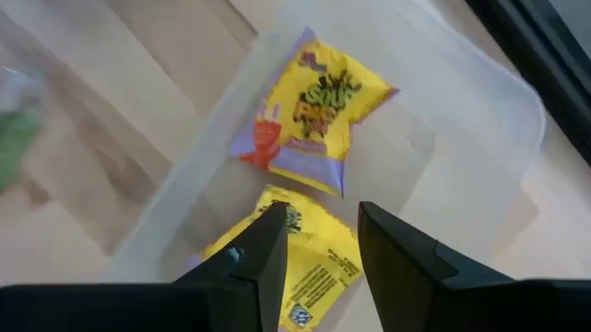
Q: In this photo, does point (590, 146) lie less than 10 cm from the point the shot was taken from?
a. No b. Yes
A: a
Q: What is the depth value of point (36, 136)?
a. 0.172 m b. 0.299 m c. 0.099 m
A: a
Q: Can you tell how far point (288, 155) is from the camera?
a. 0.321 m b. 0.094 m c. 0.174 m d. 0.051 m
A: c
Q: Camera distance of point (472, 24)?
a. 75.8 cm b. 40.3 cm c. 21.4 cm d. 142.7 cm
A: c
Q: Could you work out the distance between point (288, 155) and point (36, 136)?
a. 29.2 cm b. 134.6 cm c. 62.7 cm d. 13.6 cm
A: d
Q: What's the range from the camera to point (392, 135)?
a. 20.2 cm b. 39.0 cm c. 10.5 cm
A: a
